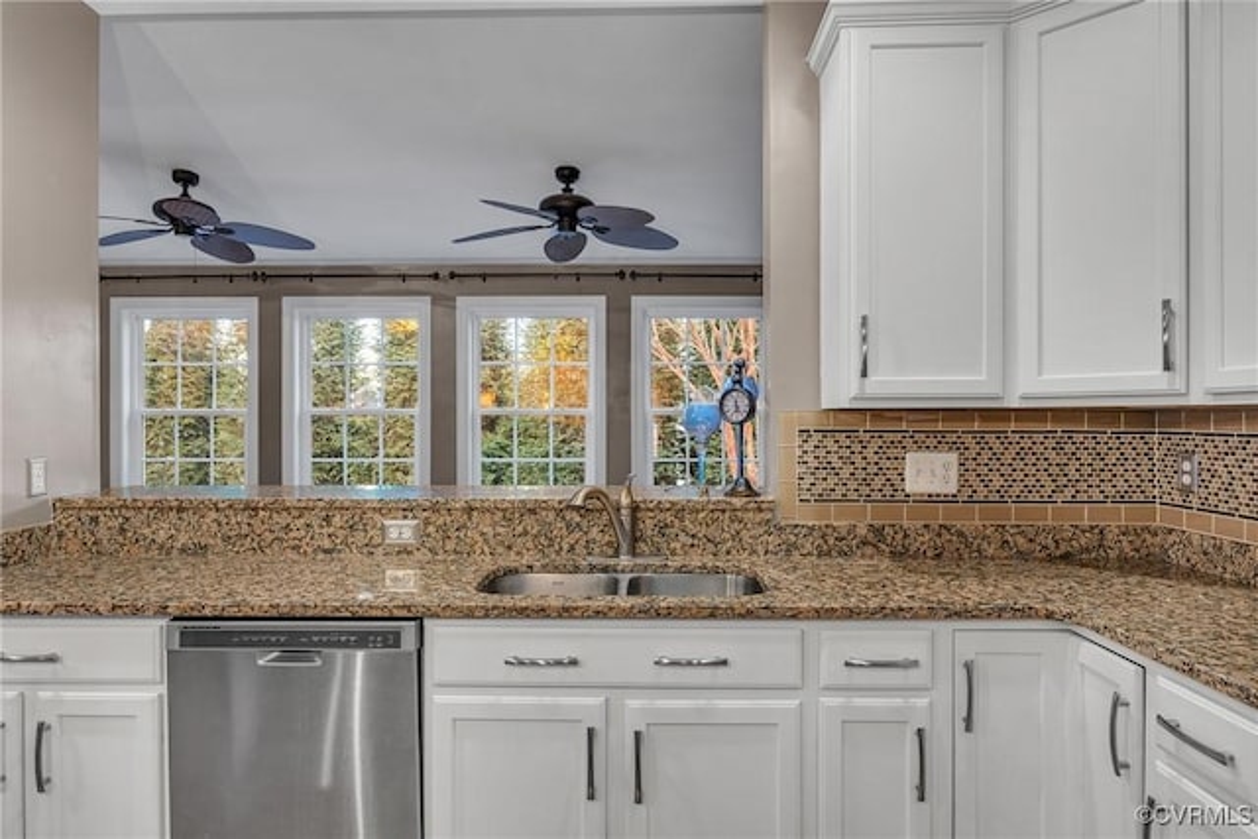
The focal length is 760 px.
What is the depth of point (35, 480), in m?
2.053
